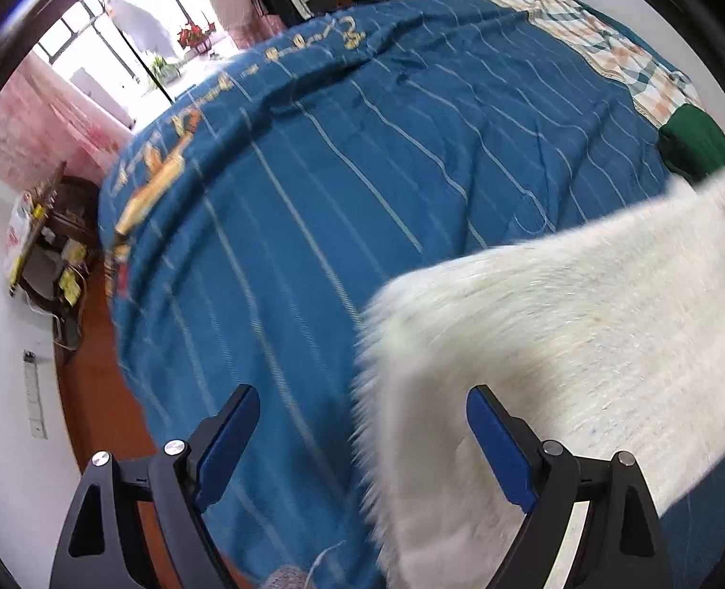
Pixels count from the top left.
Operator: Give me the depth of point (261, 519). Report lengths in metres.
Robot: Roughly 0.155 meters.
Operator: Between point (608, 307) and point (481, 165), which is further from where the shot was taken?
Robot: The farther one is point (481, 165).
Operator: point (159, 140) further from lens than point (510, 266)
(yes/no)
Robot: Yes.
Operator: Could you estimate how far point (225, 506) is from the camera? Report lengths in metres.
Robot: Somewhere near 0.163 meters.
